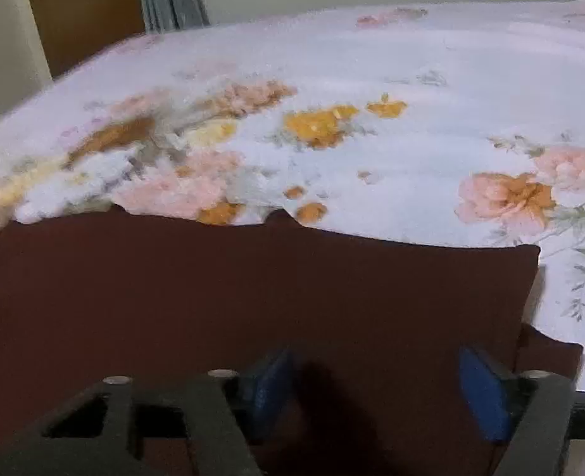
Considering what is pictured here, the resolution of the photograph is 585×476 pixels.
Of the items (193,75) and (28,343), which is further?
(193,75)

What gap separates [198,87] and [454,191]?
0.430 m

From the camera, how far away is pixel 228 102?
1.651 ft

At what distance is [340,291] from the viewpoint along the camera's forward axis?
21.4cm

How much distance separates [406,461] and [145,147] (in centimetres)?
40.3

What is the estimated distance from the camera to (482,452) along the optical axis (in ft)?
0.443

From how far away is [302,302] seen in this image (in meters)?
0.215

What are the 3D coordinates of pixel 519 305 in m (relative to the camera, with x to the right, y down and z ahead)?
(0.090, 0.028, 0.173)

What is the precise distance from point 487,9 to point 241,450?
812mm

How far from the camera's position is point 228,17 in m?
1.712

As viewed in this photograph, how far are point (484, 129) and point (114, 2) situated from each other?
2.053 metres

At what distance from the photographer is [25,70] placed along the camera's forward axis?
7.153 ft

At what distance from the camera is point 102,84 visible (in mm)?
803

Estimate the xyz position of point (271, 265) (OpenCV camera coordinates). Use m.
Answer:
(-0.011, 0.014, 0.240)

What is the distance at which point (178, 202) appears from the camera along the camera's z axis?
343mm

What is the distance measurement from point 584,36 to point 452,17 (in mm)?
239

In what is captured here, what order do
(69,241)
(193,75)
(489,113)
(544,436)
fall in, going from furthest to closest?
(193,75) → (489,113) → (69,241) → (544,436)

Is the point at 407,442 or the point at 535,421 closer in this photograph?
the point at 535,421

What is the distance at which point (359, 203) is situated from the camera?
11.24 inches

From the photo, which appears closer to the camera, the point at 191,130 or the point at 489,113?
the point at 489,113

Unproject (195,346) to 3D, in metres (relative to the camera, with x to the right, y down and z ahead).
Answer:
(-0.045, 0.049, 0.211)

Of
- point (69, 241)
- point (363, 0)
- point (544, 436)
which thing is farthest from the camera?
point (363, 0)

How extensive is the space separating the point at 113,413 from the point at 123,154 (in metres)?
0.421
